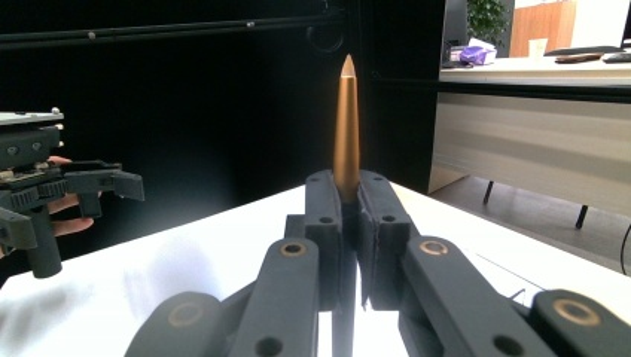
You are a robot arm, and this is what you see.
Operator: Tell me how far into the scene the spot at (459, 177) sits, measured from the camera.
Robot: Maybe 205.7 centimeters.
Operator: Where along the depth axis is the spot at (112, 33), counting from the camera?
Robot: Somewhere near 101.1 centimeters.
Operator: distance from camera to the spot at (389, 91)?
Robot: Estimated at 132.2 centimeters.
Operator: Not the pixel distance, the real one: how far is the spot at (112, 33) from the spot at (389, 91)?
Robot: About 99.8 centimeters, straight-line.
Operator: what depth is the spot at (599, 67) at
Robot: About 105.0 centimeters.
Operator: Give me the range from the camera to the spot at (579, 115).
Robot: 112.3 centimeters.
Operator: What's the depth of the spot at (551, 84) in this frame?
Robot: That's 87.1 centimeters.
